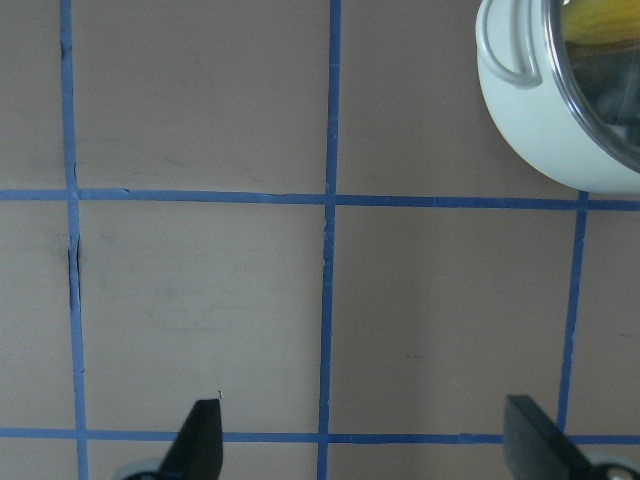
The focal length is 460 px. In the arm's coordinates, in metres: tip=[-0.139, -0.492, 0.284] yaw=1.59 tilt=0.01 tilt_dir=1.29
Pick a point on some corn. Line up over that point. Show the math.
Corn: pixel (592, 22)
Going straight down, the gripper lands at: (332, 269)
Gap right in the picture ≈ 0.195 m
Gap up in the picture ≈ 0.200 m
Picture right, in the arm's axes = (cos(yaw), sin(yaw)) = (cos(1.59), sin(1.59)) = (-0.019, 1.000)
Picture up, in the arm's axes = (-sin(yaw), cos(yaw)) = (-1.000, -0.019)
Move = gap right × picture right + gap up × picture up = 0.195 × (-0.019, 1.000) + 0.200 × (-1.000, -0.019) = (-0.204, 0.191) m
New position = tip + move = (-0.139, -0.492) + (-0.204, 0.191) = (-0.343, -0.301) m
Distance to move = √((-0.204)² + 0.191²) = 0.279 m
Lined up already (within 0.02 m)? 0.279 ≥ 0.02, so no
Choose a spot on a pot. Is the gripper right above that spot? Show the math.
Pot: pixel (558, 60)
Going straight down, the gripper lands at: (332, 269)
Gap right in the picture ≈ 0.140 m
Gap up in the picture ≈ 0.156 m
Picture right, in the arm's axes = (cos(yaw), sin(yaw)) = (cos(1.59), sin(1.59)) = (-0.019, 1.000)
Picture up, in the arm's axes = (-sin(yaw), cos(yaw)) = (-1.000, -0.019)
Move = gap right × picture right + gap up × picture up = 0.140 × (-0.019, 1.000) + 0.156 × (-1.000, -0.019) = (-0.159, 0.137) m
New position = tip + move = (-0.139, -0.492) + (-0.159, 0.137) = (-0.298, -0.355) m
Distance to move = √((-0.159)² + 0.137²) = 0.210 m
Lined up (within 0.02 m)? 0.210 ≥ 0.02, so no
